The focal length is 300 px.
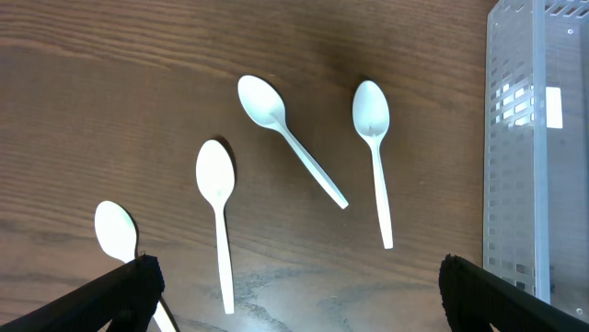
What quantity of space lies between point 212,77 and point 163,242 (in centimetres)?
18.1

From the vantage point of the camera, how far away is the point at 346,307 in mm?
287

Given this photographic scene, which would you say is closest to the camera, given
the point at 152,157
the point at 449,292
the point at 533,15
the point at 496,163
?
the point at 449,292

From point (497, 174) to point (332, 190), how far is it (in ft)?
0.509

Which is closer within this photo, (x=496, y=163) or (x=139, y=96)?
(x=496, y=163)

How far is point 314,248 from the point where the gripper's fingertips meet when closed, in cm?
20.7

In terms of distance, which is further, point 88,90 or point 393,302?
point 88,90

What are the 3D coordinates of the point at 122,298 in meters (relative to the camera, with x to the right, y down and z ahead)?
(-0.045, 0.034, 0.077)

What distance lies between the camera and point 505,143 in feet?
0.881

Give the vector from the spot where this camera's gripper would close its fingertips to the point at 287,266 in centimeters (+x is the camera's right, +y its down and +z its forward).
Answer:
(-0.8, 6.5, 19.9)

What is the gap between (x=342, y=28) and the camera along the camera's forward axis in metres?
0.335

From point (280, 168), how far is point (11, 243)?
0.284 m

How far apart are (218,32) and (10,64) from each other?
23.7 centimetres

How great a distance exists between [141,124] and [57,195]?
0.367 ft

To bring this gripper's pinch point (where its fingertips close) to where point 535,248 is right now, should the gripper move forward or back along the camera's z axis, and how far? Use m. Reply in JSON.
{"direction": "forward", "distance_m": 0.116}

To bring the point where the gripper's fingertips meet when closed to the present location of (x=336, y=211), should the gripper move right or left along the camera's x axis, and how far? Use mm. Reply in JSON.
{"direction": "right", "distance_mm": 41}

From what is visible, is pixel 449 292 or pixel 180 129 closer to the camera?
pixel 449 292

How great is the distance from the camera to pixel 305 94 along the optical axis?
322mm

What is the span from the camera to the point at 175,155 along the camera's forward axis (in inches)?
12.36

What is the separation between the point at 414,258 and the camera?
0.293 metres

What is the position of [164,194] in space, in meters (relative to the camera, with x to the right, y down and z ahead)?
(-0.137, 0.028, 0.308)

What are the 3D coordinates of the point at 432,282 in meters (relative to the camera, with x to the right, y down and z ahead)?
(0.131, 0.113, 0.289)

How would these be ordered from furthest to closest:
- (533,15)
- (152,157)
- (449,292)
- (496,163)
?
1. (152,157)
2. (496,163)
3. (533,15)
4. (449,292)

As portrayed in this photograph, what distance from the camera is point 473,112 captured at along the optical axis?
31.6cm

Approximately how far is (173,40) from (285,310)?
313 mm

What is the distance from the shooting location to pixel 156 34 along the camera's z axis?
1.108 ft

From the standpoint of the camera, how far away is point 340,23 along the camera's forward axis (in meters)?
0.336
